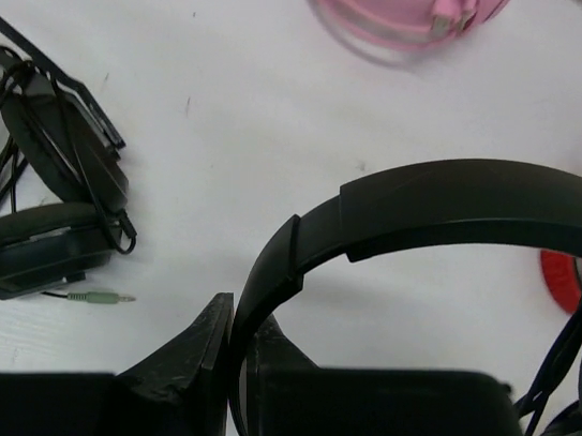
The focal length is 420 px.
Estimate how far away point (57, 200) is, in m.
0.30
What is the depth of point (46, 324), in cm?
29.8
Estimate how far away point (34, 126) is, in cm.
24.0
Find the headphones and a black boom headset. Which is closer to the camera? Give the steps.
Headphones: pixel (391, 24), depth ≈ 35.7 cm
Black boom headset: pixel (36, 249), depth ≈ 23.5 cm
Comparison: 23.5 < 35.7
Answer: black boom headset
